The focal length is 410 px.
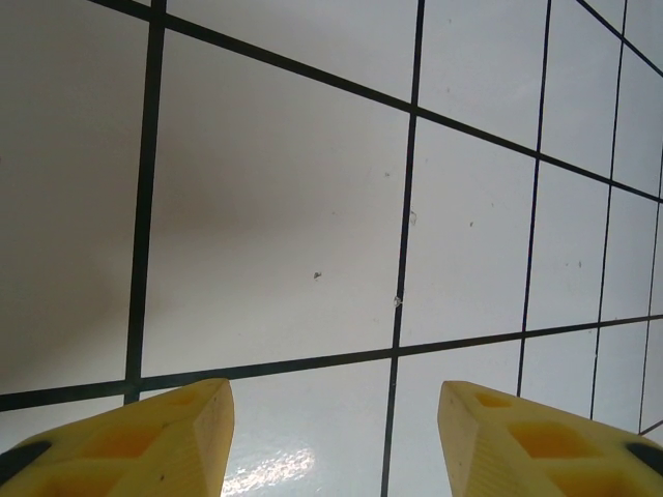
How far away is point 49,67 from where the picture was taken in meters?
0.097

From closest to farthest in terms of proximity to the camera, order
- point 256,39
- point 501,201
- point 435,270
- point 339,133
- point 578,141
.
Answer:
point 256,39 → point 339,133 → point 435,270 → point 501,201 → point 578,141

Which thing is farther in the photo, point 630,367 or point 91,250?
point 630,367

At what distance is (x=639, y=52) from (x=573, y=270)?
181 mm

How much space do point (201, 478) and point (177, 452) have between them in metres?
0.014

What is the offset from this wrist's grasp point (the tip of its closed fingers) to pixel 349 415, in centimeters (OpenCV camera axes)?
(0.6, 2.9, 6.3)

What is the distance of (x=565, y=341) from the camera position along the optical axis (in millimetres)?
258

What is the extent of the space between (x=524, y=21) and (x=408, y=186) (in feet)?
0.406

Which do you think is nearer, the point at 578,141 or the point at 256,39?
the point at 256,39

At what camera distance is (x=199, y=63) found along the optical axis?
4.61 inches

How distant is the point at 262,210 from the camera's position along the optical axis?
0.131 meters

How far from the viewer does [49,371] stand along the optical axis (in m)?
0.100

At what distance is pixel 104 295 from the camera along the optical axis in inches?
4.18

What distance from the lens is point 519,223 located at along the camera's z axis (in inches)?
8.61

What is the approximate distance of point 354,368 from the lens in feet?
0.517

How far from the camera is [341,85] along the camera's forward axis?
0.146 m

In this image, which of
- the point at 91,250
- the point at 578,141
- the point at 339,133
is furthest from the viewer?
the point at 578,141

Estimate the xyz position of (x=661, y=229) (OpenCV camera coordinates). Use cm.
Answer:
(28.7, -1.9, 35.0)

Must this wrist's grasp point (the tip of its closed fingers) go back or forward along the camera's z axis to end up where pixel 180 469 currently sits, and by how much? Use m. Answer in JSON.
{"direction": "back", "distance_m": 0.029}

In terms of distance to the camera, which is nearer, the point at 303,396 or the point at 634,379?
the point at 303,396

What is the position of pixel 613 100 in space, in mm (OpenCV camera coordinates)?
(196, -104, 280)

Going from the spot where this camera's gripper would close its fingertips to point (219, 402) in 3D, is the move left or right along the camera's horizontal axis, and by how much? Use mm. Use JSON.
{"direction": "left", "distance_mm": 24}

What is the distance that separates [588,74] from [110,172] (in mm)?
283

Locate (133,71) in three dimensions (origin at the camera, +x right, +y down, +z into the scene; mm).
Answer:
(-52, -47, 107)

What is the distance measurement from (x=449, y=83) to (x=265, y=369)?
14.2 cm

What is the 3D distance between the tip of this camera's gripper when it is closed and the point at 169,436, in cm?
3.9

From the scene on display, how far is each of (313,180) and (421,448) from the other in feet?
0.423
